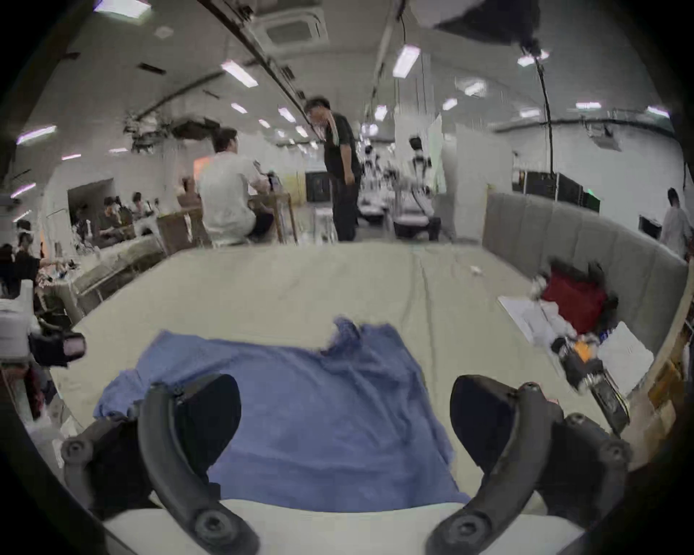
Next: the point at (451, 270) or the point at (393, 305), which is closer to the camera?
The point at (393, 305)
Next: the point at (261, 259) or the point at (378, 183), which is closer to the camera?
The point at (261, 259)
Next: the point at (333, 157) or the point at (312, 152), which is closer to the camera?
The point at (333, 157)
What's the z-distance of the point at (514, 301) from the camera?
Approximately 21.0 inches
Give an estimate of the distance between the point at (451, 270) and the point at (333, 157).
Approximately 53.0 inches
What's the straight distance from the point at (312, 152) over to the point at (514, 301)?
Approximately 314.7 inches
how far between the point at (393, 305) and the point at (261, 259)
Approximately 26.1 inches
